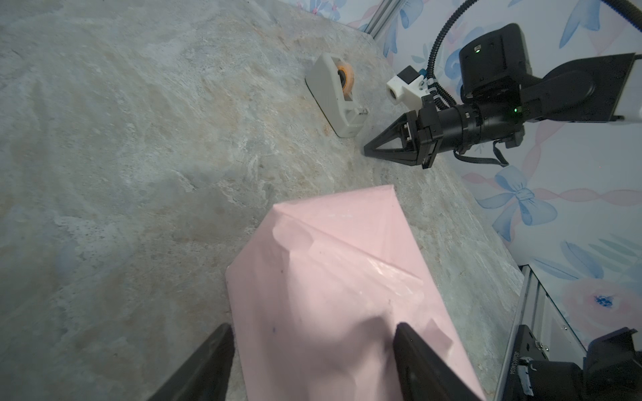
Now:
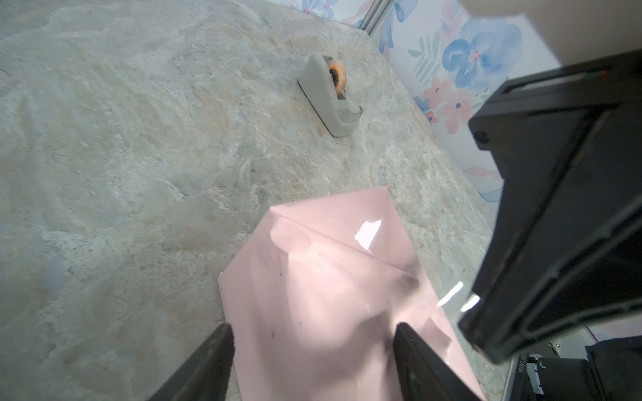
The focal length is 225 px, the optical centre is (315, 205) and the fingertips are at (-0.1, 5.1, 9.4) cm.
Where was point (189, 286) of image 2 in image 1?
[198, 277]
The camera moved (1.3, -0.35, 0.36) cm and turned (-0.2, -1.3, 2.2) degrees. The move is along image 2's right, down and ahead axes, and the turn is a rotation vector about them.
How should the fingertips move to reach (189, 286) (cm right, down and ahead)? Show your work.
Same point in image 1: (198, 277)
Lens distortion: small
Without the rotation = (198, 277) rotated by (0.2, 1.3, -2.2) degrees = (207, 280)
Disparity in x = 207 - 189 = 18 px
Pixels from centre = 207 - 315 = -108 px
Depth = (focal length * move right - pixels from centre * move ahead) / disparity = (225 * 1.3 - (-108) * 0.36) / 18 = (292.5 - (-38.88)) / 18 = 331.38 / 18 = 18.4 cm
Right of the camera: about -10.3 cm
Down from the camera: about 6.2 cm
From the fingertips = (right, down, depth) - fingertips = (-10.3, 6.2, 18.4) - (-0.1, 5.1, 9.4) = (-10.2, 1.1, 9.0) cm
Between the fingers? no
